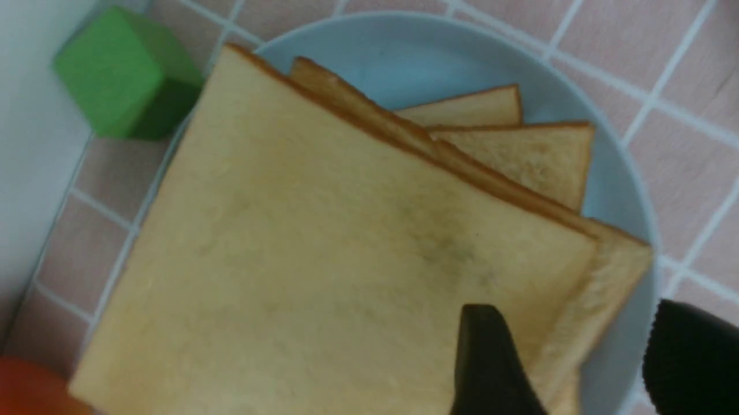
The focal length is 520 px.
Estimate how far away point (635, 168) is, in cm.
19.4
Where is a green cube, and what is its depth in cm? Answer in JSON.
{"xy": [124, 67], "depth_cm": 20.9}
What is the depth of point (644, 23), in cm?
19.5
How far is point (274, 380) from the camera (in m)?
0.166
